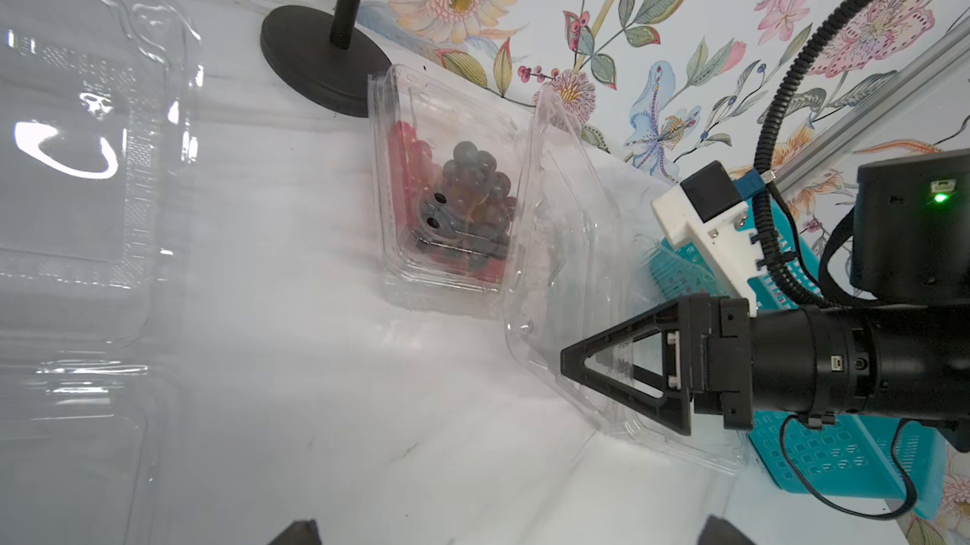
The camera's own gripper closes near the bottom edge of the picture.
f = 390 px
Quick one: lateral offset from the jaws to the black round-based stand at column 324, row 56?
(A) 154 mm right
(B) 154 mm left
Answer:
(B)
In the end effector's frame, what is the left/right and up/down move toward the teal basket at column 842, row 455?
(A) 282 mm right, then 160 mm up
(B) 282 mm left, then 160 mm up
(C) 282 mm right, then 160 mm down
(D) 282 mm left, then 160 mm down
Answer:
(C)
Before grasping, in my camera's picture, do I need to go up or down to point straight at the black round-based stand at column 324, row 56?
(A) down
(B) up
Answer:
(B)
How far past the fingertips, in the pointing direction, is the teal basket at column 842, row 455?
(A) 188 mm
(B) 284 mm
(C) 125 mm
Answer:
(A)
